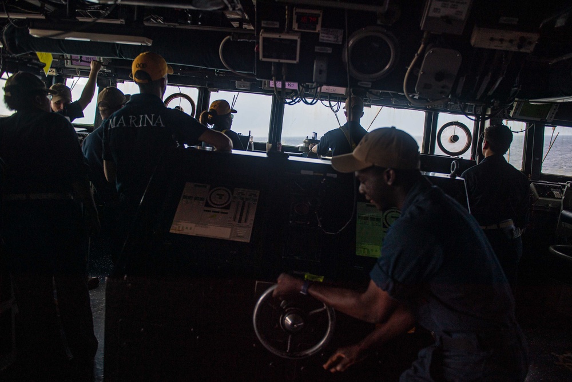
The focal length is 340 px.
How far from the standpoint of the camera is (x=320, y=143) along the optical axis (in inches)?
137

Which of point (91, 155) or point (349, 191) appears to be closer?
point (349, 191)

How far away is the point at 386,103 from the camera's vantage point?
204 inches

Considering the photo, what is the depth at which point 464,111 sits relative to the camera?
2.42 metres

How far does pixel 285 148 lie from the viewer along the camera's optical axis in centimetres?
560

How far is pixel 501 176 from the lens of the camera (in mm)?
2619

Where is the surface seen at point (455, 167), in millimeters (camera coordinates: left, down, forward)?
(-790, -110, 1571)

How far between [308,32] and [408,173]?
4.27 feet

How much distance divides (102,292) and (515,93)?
367 cm

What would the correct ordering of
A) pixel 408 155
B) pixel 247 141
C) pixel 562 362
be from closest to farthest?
1. pixel 408 155
2. pixel 562 362
3. pixel 247 141

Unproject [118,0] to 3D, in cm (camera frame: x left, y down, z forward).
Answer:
(85, -97, 172)

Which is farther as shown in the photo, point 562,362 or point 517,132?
point 517,132

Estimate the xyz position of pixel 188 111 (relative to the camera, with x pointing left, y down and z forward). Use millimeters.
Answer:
(1509, -1222, 5203)

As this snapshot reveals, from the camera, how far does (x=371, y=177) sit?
1.16 meters

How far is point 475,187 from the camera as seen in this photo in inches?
104

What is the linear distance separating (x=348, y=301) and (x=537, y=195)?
4.60 meters

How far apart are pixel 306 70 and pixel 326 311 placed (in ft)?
4.98

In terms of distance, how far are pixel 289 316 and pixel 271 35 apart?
5.09 ft

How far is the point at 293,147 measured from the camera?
18.4ft

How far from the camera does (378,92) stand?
4.34m

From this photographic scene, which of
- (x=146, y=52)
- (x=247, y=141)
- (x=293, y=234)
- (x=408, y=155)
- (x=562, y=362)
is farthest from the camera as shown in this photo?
(x=247, y=141)

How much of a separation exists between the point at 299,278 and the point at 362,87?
4.72 ft

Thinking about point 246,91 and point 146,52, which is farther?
point 246,91
